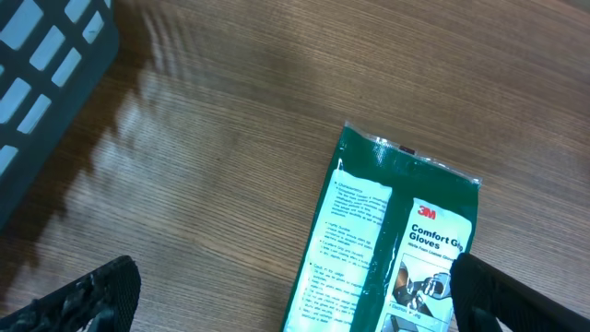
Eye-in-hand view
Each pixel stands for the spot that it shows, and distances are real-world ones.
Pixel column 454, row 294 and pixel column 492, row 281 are 1.4 centimetres apart.
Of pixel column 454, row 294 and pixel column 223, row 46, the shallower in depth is pixel column 454, row 294.
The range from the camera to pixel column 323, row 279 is 22.4 centimetres.
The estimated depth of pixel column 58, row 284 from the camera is 21.5 centimetres.
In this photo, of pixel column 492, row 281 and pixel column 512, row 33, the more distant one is pixel column 512, row 33.
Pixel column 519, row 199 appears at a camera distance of 27.9 centimetres.
